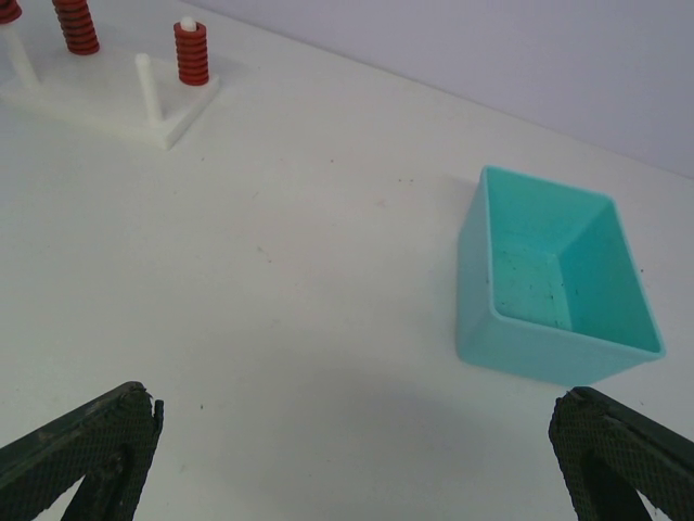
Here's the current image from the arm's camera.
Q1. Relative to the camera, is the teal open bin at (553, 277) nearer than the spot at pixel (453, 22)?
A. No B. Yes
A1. B

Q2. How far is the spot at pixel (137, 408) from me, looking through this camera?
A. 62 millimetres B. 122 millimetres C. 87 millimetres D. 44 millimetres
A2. C

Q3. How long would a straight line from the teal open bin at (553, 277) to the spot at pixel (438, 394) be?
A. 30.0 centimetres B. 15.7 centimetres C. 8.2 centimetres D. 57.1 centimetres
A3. B

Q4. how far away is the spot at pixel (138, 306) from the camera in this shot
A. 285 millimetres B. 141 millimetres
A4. A

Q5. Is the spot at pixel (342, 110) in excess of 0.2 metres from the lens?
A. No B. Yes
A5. B

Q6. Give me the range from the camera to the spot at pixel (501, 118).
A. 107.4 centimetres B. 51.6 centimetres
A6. B

